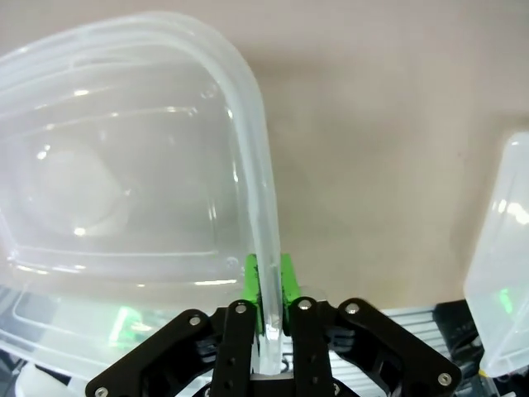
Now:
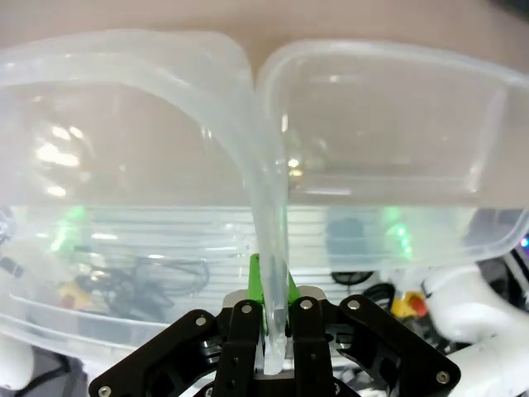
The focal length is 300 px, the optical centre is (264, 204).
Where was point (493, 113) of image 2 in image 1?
out of view
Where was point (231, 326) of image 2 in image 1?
on the gripper
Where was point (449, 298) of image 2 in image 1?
out of view
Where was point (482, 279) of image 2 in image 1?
out of view
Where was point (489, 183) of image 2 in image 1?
out of view
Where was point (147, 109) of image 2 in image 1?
[342, 190]
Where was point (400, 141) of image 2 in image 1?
out of view
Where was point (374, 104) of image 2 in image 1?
out of view
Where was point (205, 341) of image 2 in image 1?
on the gripper
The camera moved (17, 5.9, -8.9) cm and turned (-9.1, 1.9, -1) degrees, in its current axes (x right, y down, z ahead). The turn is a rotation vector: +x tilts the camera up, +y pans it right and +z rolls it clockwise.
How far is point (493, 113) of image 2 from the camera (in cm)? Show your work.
Same point in image 1: out of view, so can't triangulate
Depth ≈ 27.6 cm
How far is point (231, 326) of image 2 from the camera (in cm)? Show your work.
Same point in image 1: it moves with the camera, so can't triangulate
Depth ≈ 9.9 cm
